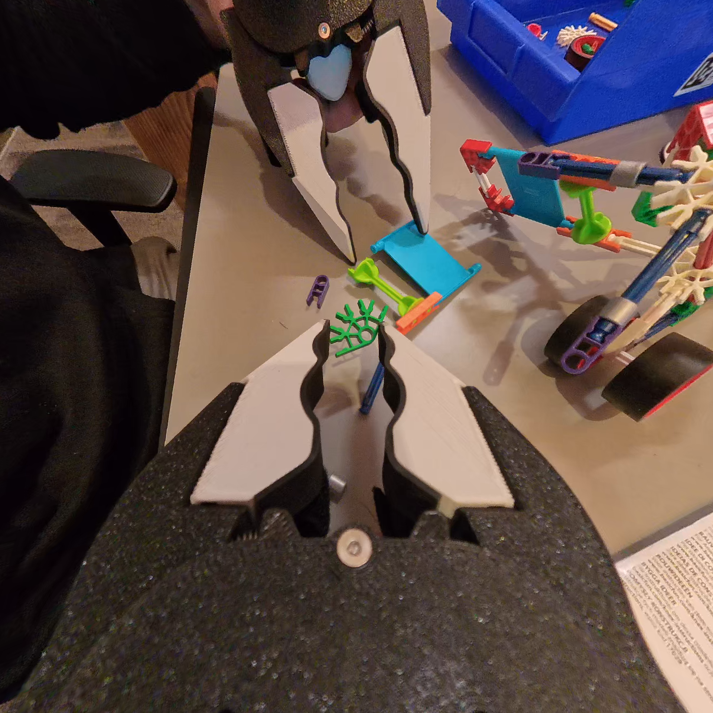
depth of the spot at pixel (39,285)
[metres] Around 0.202 m
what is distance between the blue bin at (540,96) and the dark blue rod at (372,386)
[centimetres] Around 26.4 cm
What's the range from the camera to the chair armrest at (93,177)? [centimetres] Around 40.2 cm
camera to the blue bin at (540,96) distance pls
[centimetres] Around 23.4 cm
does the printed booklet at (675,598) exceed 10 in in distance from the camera No
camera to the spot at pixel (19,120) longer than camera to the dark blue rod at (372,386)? Yes
